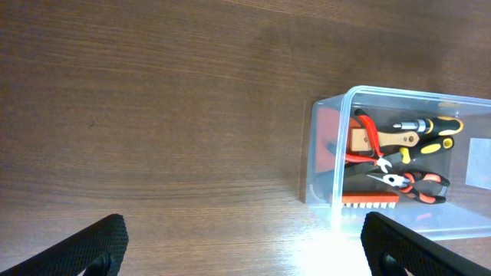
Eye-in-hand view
To grasp the screwdriver at (442,126), the jaws have to slide right.
The forward offset of the screwdriver at (442,126) from the gripper's fingertips along the tool axis is 30 centimetres.
